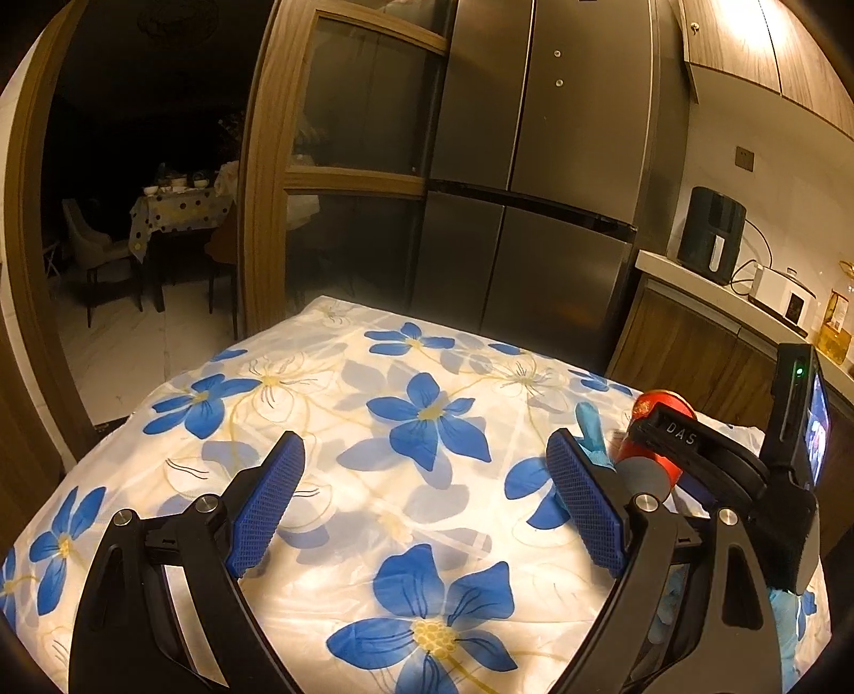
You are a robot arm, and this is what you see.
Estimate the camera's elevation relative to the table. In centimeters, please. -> The camera is at 16 centimeters.
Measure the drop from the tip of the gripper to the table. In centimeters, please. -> The tips are 7 centimeters up.
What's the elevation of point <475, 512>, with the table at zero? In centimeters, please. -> It's 0 centimeters up.
